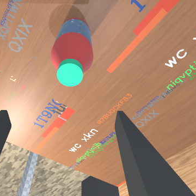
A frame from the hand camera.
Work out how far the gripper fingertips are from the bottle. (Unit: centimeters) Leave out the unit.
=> 11.5
